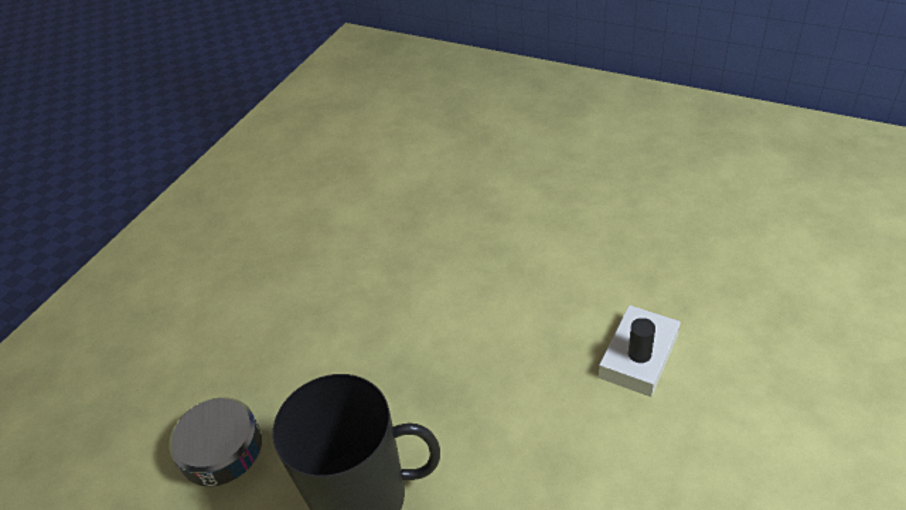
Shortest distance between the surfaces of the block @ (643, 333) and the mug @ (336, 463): 19.7 centimeters
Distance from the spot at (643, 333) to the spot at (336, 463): 32.5 centimeters
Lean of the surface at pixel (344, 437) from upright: 3 degrees
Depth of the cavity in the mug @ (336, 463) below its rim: 12.1 centimeters
